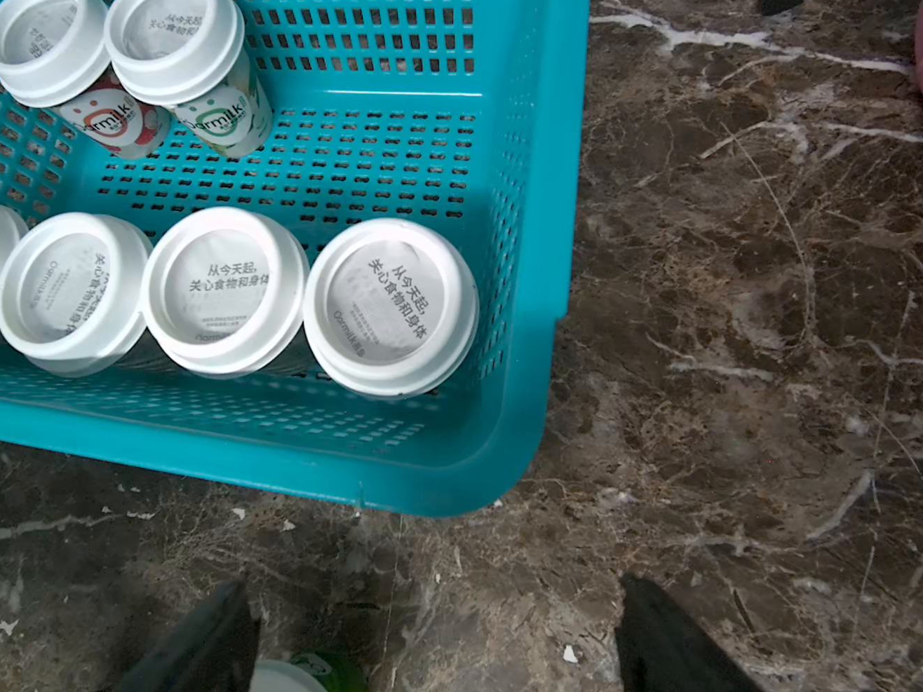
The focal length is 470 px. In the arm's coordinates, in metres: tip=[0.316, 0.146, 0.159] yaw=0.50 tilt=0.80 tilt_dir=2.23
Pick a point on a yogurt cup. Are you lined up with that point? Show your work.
Yogurt cup: at (45, 52)
Spot straight below the gripper: (481, 538)
Gap right in the picture ≈ -0.233 m
Gap up in the picture ≈ 0.239 m
Picture right, in the arm's axes = (cos(yaw), sin(yaw)) = (cos(0.50), sin(0.50)) = (0.878, 0.479)
Picture up, in the arm's axes = (-sin(yaw), cos(yaw)) = (-0.479, 0.878)
Move = gap right × picture right + gap up × picture up = -0.233 × (0.878, 0.479) + 0.239 × (-0.479, 0.878) = (-0.319, 0.098) m
Goal = tip + move = (0.316, 0.146) + (-0.319, 0.098) = (-0.003, 0.244) m
Length of the move = √((-0.319)² + 0.098²) = 0.334 m
Lined up (within 0.02 m)? 0.334 ≥ 0.02, so no
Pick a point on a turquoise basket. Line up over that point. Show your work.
Turquoise basket: at (415, 8)
Spot straight below the gripper: (481, 538)
Gap right in the picture ≈ -0.025 m
Gap up in the picture ≈ 0.259 m
Picture right, in the arm's axes = (cos(yaw), sin(yaw)) = (cos(0.50), sin(0.50)) = (0.878, 0.479)
Picture up, in the arm's axes = (-sin(yaw), cos(yaw)) = (-0.479, 0.878)
Move = gap right × picture right + gap up × picture up = -0.025 × (0.878, 0.479) + 0.259 × (-0.479, 0.878) = (-0.146, 0.215) m
Goal = tip + move = (0.316, 0.146) + (-0.146, 0.215) = (0.170, 0.361) m
Length of the move = √((-0.146)² + 0.215²) = 0.260 m
Lined up before moving (within 0.02 m)? 0.260 ≥ 0.02, so no
